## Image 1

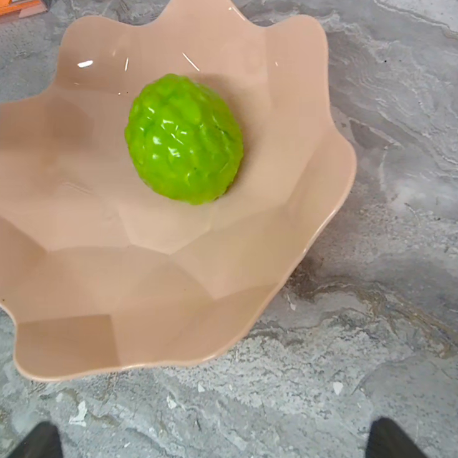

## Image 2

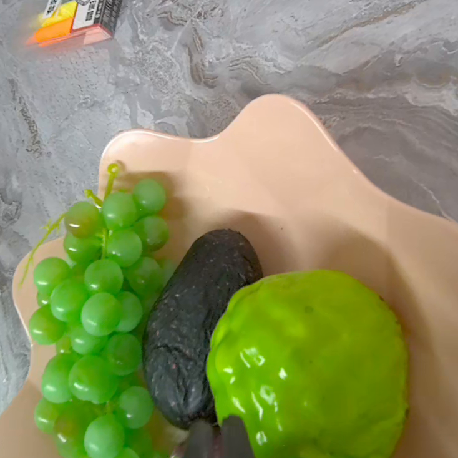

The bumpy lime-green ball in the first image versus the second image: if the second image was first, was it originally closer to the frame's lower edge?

yes

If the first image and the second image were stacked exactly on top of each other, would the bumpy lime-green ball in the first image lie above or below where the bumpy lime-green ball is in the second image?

above

